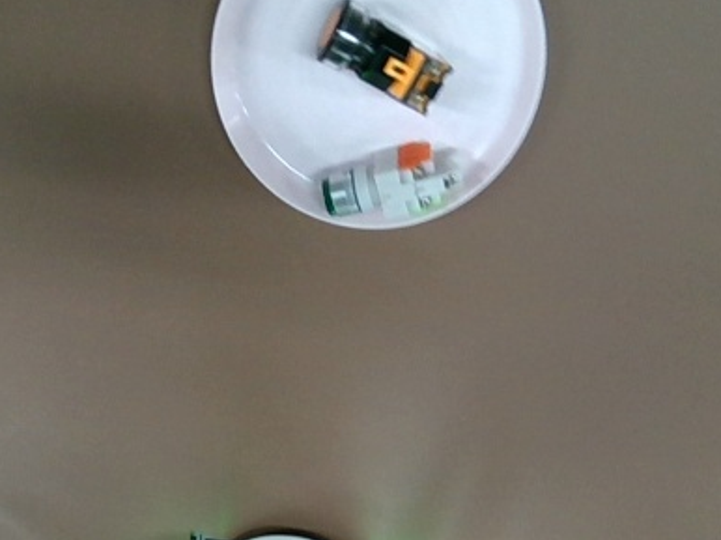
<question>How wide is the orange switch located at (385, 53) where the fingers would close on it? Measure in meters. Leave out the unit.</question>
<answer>0.029</answer>
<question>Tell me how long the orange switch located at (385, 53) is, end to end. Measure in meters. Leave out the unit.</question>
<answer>0.064</answer>
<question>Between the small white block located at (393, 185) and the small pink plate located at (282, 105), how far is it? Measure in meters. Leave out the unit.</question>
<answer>0.080</answer>
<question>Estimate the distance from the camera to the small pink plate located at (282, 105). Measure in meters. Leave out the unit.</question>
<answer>0.422</answer>
